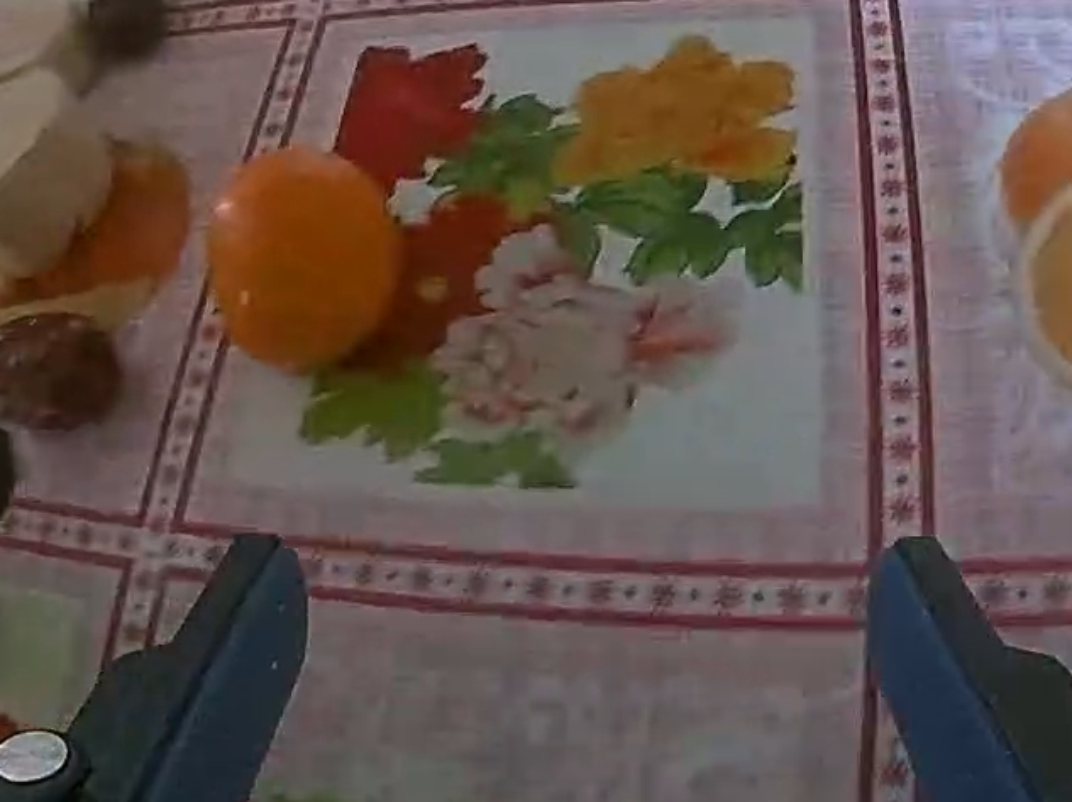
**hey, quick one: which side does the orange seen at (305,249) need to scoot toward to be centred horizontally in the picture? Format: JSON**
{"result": "right"}

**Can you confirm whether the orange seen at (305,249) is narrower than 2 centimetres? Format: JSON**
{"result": false}

